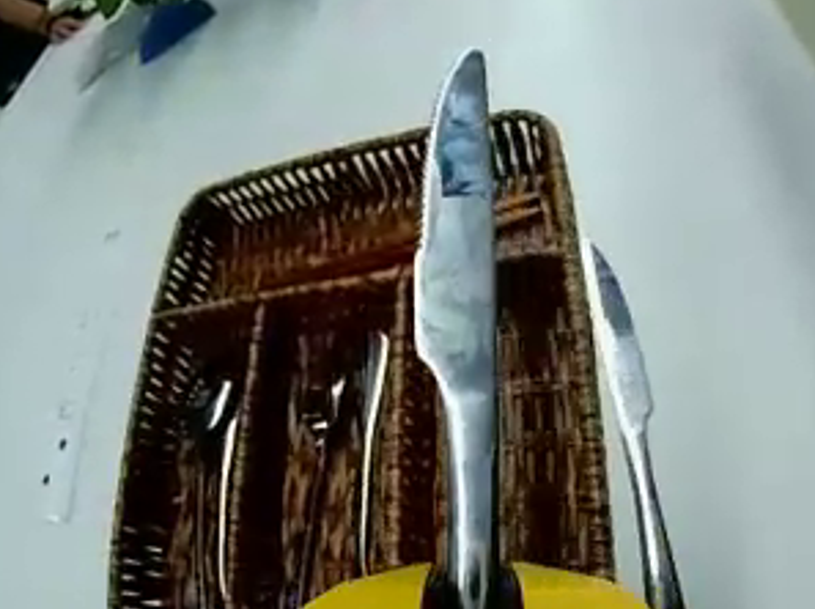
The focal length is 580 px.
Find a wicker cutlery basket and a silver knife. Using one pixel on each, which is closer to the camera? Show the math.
Wicker cutlery basket: at (292, 253), depth: about 37.3 cm
Silver knife: at (456, 251), depth: about 13.7 cm
Comparison: 13.7 < 37.3
Closer to the camera: silver knife
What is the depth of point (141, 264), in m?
0.432
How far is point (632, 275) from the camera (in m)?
0.300
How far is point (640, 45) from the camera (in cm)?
38.1
